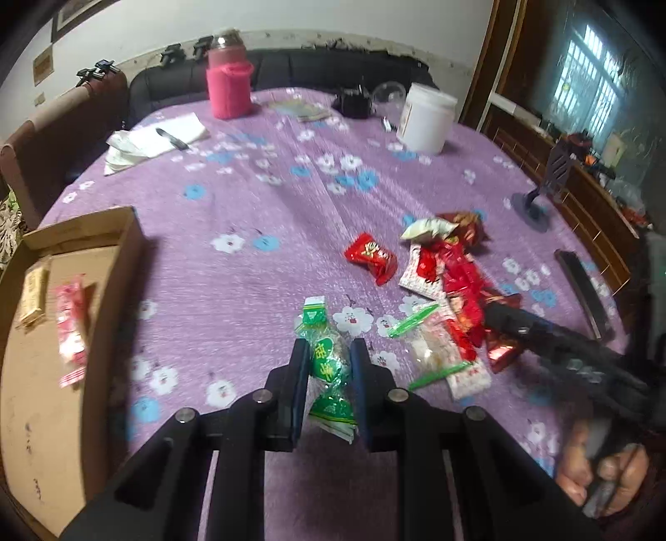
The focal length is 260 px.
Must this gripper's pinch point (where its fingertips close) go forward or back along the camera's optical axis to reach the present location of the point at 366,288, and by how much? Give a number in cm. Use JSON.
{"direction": "forward", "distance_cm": 5.9}

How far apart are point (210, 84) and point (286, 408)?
496 mm

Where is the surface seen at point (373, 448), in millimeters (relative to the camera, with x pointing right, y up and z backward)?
(13, -51, -64)

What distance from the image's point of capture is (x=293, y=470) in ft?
0.36

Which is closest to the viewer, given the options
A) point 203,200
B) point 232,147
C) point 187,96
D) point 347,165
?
point 203,200

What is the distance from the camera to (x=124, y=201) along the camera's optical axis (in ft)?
0.71

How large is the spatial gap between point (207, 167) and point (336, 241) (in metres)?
0.19

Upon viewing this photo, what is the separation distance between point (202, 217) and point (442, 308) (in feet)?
0.72

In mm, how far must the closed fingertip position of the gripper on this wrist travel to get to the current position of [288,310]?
51

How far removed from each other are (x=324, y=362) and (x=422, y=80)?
63.77 inches

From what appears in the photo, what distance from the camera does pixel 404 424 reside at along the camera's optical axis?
6.4 cm

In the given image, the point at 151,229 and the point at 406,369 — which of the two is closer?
the point at 406,369

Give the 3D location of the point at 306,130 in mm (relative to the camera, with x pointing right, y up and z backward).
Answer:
(-33, 211, -318)

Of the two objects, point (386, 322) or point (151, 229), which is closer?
point (386, 322)

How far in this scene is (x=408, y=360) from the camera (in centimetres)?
16.0

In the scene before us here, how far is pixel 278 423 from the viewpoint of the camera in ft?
0.22

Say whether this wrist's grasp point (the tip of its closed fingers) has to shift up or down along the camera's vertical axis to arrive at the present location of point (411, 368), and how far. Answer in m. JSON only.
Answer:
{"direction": "down", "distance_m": 0.024}

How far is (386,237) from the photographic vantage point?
225 millimetres

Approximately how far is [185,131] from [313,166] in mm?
259

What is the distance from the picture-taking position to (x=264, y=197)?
234mm

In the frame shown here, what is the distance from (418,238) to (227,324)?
164 millimetres

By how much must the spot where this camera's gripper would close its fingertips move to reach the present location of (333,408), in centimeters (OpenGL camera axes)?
(0.1, -1.9, 3.3)

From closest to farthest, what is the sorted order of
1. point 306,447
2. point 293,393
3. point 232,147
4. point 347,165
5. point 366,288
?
point 293,393 < point 306,447 < point 366,288 < point 347,165 < point 232,147

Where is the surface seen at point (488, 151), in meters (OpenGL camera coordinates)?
(0.354, 0.289, -0.442)

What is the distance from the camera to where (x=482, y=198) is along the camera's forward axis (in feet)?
1.00

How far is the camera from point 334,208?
0.24m

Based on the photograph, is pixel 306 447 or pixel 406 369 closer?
pixel 306 447
